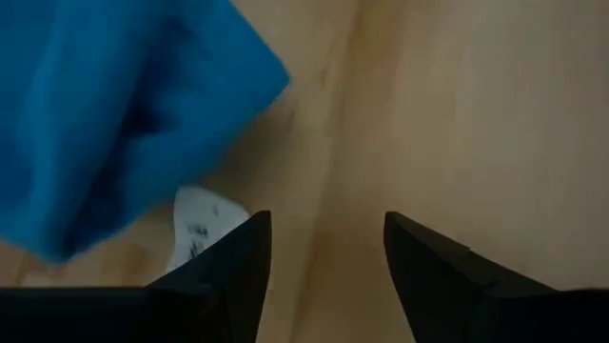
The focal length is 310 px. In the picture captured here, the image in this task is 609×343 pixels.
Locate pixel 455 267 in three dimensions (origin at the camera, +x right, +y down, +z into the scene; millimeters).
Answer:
(32, 20, 67)

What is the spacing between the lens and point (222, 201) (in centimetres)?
13.8

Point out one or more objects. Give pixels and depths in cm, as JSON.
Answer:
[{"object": "small white tag", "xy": [198, 226], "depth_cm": 13.8}]

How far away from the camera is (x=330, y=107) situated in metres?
0.136

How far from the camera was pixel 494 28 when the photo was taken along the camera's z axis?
0.420 ft

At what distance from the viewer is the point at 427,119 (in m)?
0.127

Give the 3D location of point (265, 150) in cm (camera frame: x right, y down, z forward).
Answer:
(-1.9, -1.1, 13.8)

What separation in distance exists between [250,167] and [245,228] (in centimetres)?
5.3

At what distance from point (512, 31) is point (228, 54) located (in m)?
0.115

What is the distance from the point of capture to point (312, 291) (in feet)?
0.410

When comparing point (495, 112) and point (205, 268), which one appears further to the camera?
point (495, 112)

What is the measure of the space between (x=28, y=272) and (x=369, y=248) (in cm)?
16.7

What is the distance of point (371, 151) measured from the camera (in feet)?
0.424

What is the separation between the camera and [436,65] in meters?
0.130

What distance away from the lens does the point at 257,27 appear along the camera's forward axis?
0.489 feet

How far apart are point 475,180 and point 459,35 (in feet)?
0.204

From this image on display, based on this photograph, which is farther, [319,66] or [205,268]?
[319,66]

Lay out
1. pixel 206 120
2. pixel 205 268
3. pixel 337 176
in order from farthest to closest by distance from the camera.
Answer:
pixel 337 176 → pixel 206 120 → pixel 205 268
